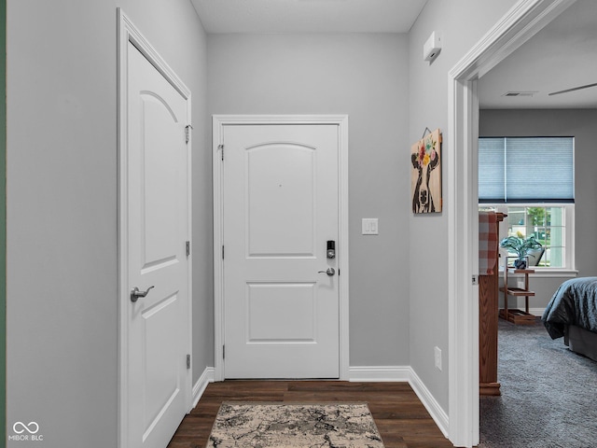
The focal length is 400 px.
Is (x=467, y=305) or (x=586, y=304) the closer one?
(x=467, y=305)

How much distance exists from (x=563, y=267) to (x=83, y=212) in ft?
19.8

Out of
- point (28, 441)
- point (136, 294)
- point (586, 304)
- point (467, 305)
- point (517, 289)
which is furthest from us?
point (517, 289)

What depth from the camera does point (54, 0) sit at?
3.84 feet

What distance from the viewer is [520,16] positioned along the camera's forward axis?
151 centimetres

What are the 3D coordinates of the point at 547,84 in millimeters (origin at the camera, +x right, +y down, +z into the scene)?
(2697, -1513, 4336)

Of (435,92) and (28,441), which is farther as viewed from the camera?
(435,92)

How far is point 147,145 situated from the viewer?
6.25 feet

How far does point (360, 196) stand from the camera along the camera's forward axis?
10.3ft

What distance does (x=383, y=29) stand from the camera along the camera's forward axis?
3.07 meters

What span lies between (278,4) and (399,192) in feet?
5.28

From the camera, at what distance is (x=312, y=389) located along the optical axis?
9.59ft

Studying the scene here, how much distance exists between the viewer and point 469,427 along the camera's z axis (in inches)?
85.9

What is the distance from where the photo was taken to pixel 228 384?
3.04m

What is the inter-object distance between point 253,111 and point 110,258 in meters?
1.92

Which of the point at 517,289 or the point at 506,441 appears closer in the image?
the point at 506,441

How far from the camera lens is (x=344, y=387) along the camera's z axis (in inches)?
117

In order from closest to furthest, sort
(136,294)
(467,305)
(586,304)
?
(136,294)
(467,305)
(586,304)

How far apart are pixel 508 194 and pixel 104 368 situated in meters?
5.40

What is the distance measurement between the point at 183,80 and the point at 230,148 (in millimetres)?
724

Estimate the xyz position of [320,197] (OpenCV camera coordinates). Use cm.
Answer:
(17, -21, 311)

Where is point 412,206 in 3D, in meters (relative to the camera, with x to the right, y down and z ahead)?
(0.86, -0.13, 3.02)

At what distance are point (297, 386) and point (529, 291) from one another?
3822mm
